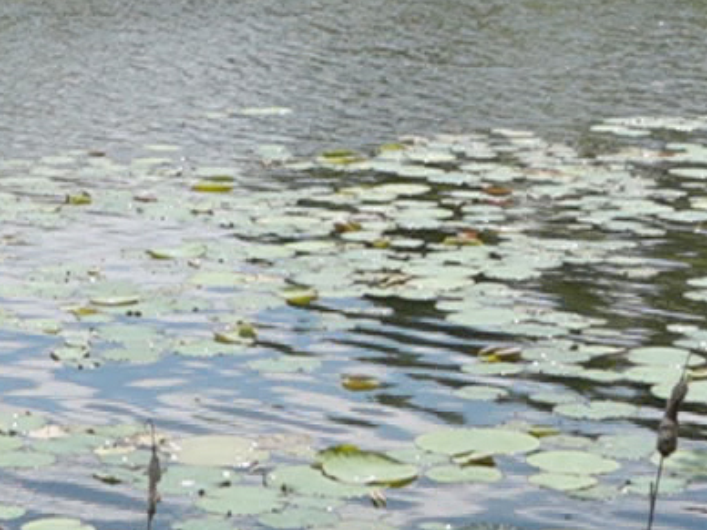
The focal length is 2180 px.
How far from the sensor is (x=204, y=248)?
29.1ft

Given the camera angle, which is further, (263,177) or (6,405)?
(263,177)

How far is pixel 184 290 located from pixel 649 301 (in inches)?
65.9

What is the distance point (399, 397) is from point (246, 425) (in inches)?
22.7

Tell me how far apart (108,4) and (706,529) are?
16.3 meters

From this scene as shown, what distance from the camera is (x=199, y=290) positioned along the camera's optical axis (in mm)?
7977

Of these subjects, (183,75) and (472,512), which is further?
(183,75)

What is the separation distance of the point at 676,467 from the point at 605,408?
1.82 feet

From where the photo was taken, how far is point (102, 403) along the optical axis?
20.4ft

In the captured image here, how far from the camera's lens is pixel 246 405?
246 inches

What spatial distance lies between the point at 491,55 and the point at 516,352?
10285 mm

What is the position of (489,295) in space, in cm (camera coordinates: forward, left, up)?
(793, -49, -11)

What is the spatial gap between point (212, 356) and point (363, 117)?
22.6 feet

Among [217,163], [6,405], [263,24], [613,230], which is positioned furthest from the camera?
[263,24]

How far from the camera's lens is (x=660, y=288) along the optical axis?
26.8ft

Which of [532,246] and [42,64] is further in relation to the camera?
[42,64]

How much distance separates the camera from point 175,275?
8255mm

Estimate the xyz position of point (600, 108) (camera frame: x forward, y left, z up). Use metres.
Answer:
(14.07, -1.56, 1.00)

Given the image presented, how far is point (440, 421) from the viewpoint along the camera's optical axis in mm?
6155

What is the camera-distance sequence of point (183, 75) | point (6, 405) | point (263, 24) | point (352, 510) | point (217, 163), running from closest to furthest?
point (352, 510), point (6, 405), point (217, 163), point (183, 75), point (263, 24)

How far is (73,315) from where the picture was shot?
740 centimetres

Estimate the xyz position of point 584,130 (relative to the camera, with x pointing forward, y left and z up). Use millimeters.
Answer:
(13006, -1350, 793)

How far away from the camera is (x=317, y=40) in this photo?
1792 centimetres
